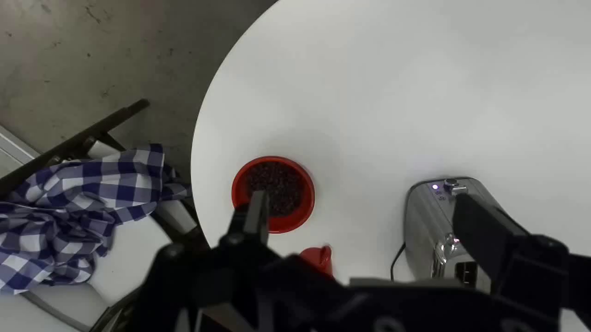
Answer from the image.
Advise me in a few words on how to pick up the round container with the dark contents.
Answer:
Keep it level to avoid spilling.
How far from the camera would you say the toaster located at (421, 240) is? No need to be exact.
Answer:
Approximately 26 inches.
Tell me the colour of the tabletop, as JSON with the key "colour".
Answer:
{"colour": "white"}
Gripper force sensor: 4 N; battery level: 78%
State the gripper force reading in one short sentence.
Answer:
The gripper force reading is 4 N.
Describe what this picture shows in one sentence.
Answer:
A robot's gripper is above a round table holding a red bowl of dark contents and a shiny metal appliance, with a checked cloth on a chair beside it.
